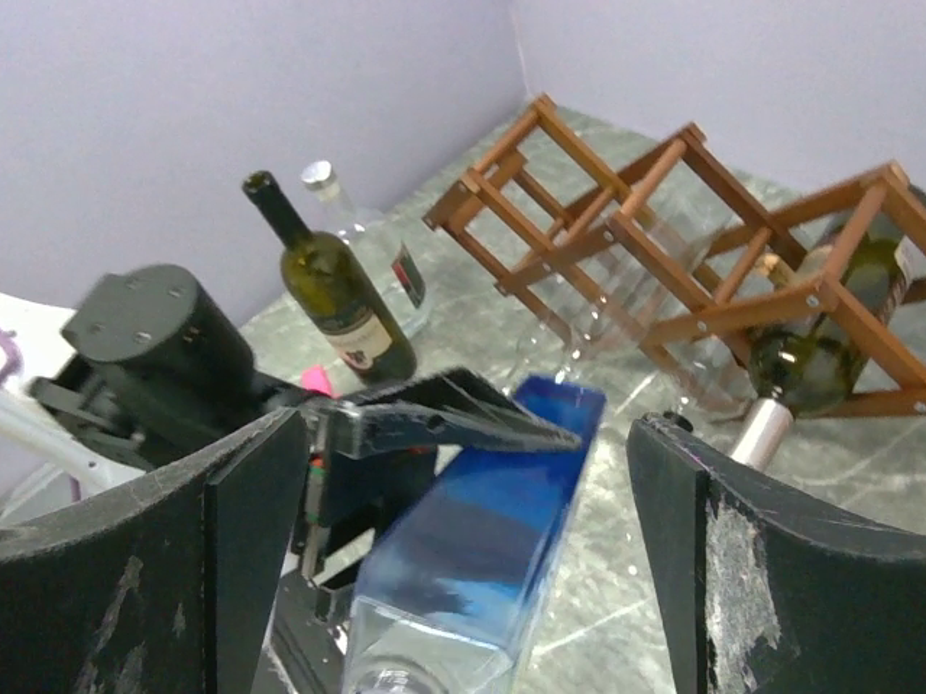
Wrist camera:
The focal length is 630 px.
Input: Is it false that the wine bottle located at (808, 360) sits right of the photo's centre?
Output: no
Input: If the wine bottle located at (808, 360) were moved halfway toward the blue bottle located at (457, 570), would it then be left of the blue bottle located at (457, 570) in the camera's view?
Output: no
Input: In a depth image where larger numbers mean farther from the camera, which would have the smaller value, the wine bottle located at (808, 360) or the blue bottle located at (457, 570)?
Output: the blue bottle
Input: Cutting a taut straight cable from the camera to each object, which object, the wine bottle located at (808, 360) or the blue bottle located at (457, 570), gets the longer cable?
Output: the wine bottle
